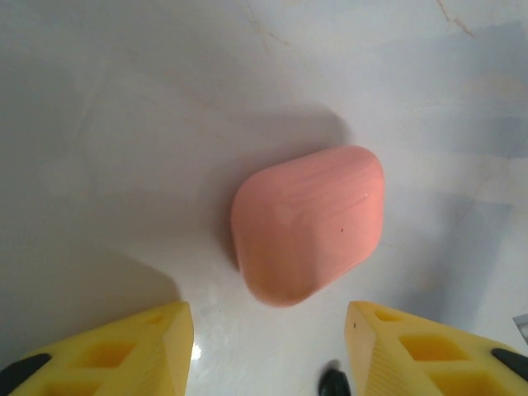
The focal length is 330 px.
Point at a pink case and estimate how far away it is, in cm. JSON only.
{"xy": [307, 214], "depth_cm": 9.0}
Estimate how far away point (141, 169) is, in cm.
7.8
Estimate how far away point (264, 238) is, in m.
0.09
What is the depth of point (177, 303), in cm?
8.7
